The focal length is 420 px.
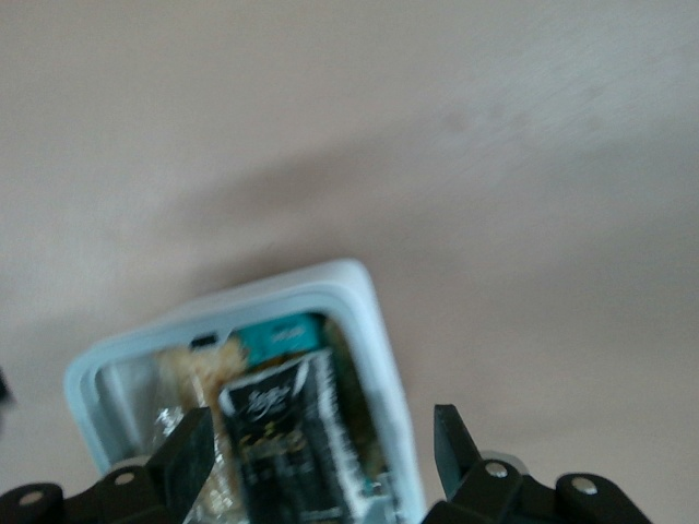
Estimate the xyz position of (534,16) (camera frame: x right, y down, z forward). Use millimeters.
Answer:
(115, -156, 264)

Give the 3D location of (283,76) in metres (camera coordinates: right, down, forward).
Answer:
(-0.046, -0.126, 0.284)

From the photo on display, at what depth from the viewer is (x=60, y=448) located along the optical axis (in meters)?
0.342

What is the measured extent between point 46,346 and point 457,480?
1.132 feet

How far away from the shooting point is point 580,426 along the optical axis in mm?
300

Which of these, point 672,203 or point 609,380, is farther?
point 609,380

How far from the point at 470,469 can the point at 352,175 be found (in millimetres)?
214

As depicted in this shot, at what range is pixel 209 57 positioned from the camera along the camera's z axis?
0.940 ft

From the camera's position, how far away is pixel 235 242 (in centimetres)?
30.4

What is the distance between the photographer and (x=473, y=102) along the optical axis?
27.5 centimetres

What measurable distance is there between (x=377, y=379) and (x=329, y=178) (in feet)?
0.508

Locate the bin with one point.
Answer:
(371, 317)

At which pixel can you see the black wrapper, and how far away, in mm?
[277,426], 188 mm

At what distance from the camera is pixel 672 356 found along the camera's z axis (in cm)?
28.7

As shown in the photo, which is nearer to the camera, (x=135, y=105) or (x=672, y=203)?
(x=672, y=203)

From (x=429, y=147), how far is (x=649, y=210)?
14.9cm

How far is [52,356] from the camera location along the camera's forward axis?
0.331 meters

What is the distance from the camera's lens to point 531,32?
0.265 metres
